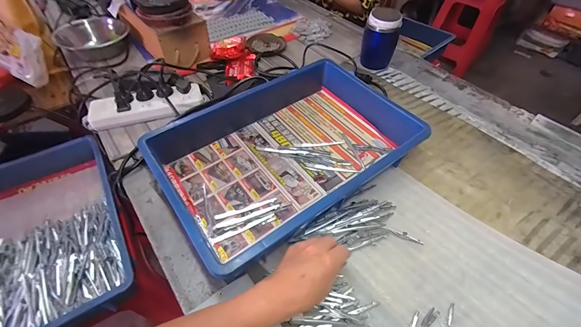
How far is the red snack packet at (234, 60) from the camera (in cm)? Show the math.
Endpoints: (225, 38), (242, 79)
Actual size ≈ 11.8 cm
Size in the image = √((242 - 225)² + (79 - 38)²) = 44 px
Focal length ≈ 280 px
Depth = focal length · actual size / size in the image = 280 · 11.8 / 44 = 75.1 cm
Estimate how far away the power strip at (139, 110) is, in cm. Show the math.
Endpoints: (84, 118), (203, 96)
Actual size ≈ 26.9 cm
Size in the image = √((203 - 84)² + (118 - 96)²) = 121 px
Depth = focal length · actual size / size in the image = 280 · 26.9 / 121 = 62.2 cm
